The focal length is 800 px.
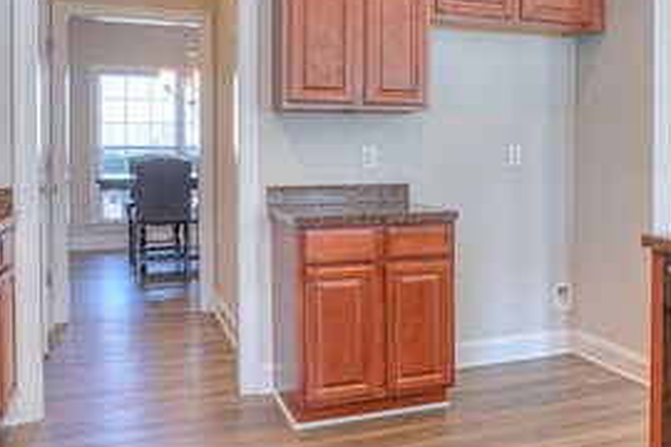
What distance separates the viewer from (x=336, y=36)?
11.7ft

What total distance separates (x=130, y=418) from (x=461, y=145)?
1.98 metres

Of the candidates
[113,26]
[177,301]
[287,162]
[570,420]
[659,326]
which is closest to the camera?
[659,326]

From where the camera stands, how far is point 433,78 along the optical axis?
4110mm

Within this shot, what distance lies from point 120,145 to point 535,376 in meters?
6.86

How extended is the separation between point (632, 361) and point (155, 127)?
7.14m

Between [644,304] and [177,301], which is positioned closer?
[644,304]

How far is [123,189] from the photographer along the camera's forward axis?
936cm

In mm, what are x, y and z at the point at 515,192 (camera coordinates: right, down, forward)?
(990, -168, 4275)

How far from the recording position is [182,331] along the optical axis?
5299 mm

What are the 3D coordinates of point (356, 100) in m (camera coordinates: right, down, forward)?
(0.11, -0.56, 3.63)

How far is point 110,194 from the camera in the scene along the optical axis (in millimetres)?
9717

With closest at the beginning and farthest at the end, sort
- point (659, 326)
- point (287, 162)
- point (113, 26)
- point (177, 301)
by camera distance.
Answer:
point (659, 326) < point (287, 162) < point (177, 301) < point (113, 26)

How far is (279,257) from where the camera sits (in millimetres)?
3707

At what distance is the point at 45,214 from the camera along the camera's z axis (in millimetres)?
5034

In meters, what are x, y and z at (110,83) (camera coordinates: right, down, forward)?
(-2.44, -1.61, 9.60)

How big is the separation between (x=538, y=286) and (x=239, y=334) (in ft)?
5.22

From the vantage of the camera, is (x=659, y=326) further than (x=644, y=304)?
No

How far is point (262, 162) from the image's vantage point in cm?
389

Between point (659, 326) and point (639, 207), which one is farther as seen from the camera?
point (639, 207)

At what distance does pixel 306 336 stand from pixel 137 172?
4389 mm

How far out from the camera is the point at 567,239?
14.3 ft

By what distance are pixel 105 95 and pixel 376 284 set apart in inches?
274
